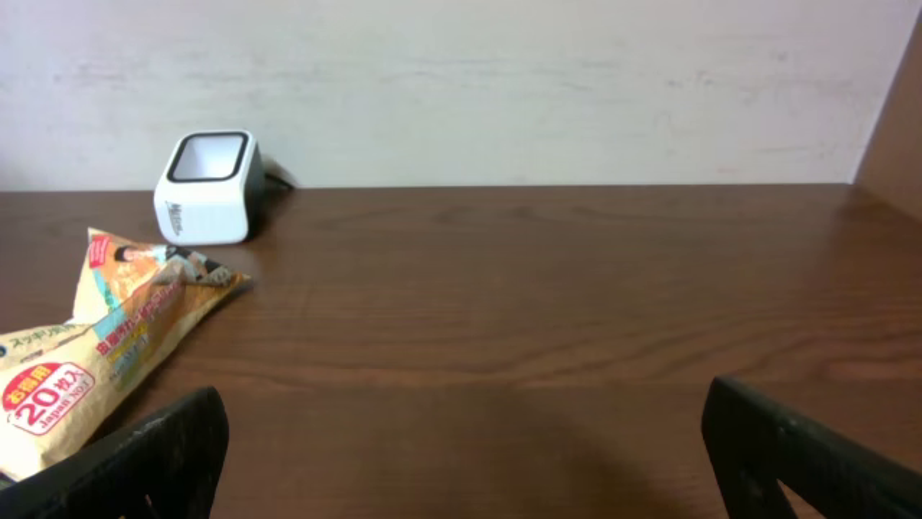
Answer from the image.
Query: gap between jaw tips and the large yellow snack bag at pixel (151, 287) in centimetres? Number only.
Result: 32.1
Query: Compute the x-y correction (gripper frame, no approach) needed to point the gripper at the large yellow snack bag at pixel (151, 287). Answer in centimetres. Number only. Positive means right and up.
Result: (-21.9, -8.6)
